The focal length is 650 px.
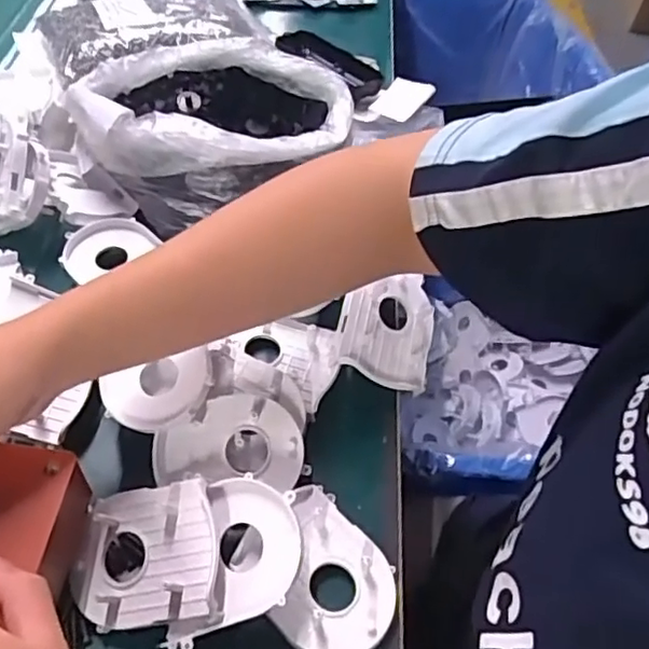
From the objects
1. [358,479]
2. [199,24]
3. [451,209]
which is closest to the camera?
[451,209]

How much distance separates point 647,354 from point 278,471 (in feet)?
0.649

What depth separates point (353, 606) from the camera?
0.347m

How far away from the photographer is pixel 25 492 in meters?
0.305

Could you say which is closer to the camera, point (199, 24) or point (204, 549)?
point (204, 549)

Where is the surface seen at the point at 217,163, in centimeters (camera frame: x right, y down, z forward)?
(-7.7, -11.6, 45.5)

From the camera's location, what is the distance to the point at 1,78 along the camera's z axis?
1.758 feet

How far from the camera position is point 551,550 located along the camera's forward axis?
0.289 m

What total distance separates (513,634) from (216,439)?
0.569 feet

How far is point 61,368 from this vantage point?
0.293 metres

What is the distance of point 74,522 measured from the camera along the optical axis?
1.140 ft

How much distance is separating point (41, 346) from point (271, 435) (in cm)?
14.4

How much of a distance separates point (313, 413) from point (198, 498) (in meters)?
0.096

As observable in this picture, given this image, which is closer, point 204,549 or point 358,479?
point 204,549

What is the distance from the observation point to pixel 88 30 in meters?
0.567

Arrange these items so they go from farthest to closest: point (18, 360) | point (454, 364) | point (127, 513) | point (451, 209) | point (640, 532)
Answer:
point (454, 364) → point (127, 513) → point (451, 209) → point (18, 360) → point (640, 532)

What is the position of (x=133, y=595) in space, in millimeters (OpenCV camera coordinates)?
(-96, 133, 328)

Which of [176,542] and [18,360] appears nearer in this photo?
[18,360]

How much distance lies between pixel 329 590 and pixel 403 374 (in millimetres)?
143

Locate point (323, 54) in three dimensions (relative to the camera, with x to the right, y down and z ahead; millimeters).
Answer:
(-2, -261, 615)

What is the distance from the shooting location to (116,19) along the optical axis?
22.60 inches

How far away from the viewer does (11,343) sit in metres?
0.276

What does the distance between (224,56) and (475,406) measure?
0.554 meters
